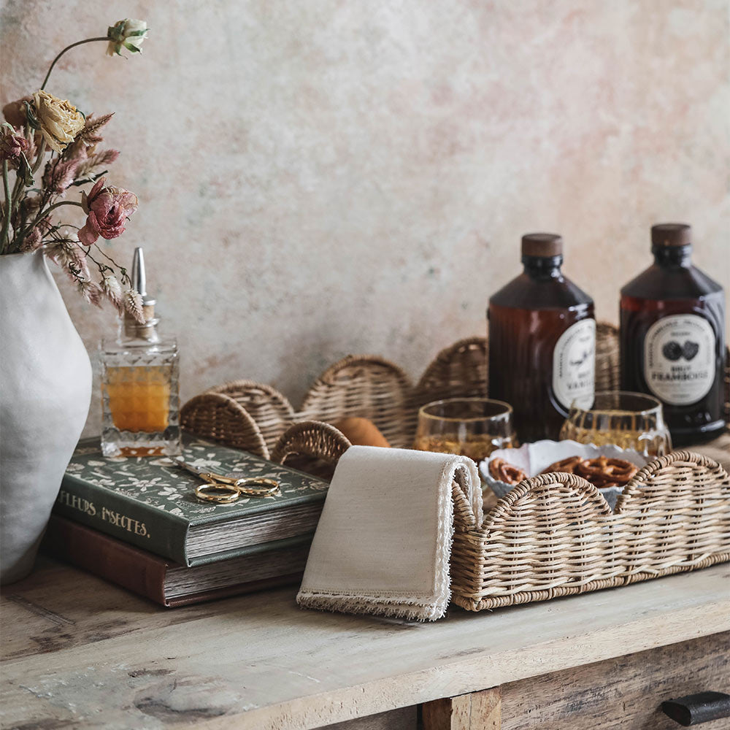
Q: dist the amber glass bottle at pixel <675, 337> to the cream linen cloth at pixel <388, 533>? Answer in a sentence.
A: The Euclidean distance from the amber glass bottle at pixel <675, 337> to the cream linen cloth at pixel <388, 533> measures 55 cm.
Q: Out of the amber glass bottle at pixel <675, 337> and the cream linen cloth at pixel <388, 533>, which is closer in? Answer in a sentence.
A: Comparing the amber glass bottle at pixel <675, 337> with the cream linen cloth at pixel <388, 533>, the nearer to the camera is the cream linen cloth.
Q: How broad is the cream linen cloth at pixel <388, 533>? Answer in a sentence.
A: The width of the cream linen cloth at pixel <388, 533> is 13 cm.
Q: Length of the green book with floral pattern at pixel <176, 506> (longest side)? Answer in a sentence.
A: At full length, the green book with floral pattern at pixel <176, 506> measures close to 24 cm.
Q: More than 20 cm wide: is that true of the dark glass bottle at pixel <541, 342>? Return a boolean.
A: false
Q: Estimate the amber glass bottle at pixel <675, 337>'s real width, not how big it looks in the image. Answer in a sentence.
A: A grasp on the amber glass bottle at pixel <675, 337> requires a jaw opening of about 12 cm.
